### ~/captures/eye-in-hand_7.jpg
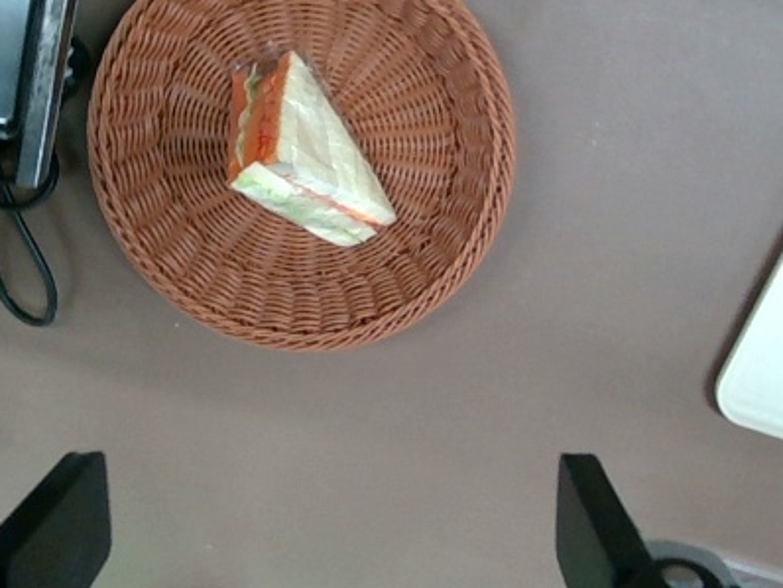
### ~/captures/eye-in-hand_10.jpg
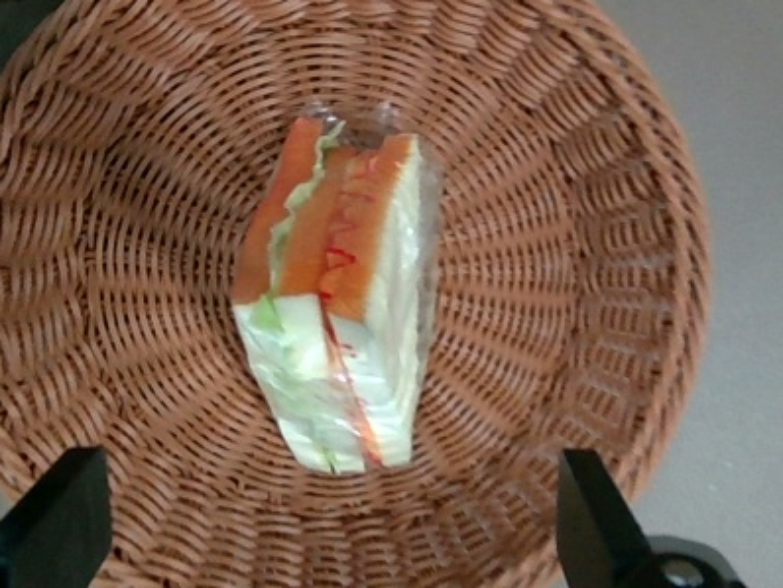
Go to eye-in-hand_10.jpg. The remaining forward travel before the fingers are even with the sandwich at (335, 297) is 2.1 inches.
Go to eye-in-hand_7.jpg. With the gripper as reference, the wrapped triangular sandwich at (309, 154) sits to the left.
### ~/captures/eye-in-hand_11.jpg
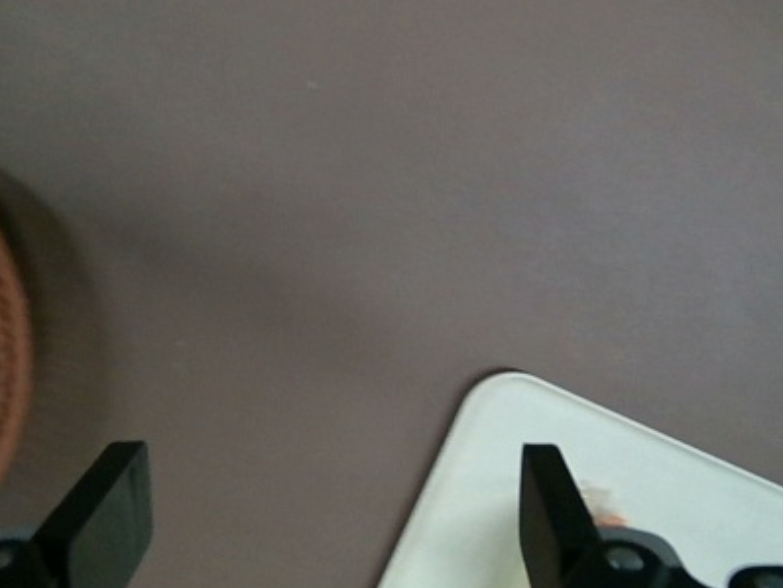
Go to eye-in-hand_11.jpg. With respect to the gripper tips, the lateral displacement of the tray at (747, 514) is 9.3 inches to the right.
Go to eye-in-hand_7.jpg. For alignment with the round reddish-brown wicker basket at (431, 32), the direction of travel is right.
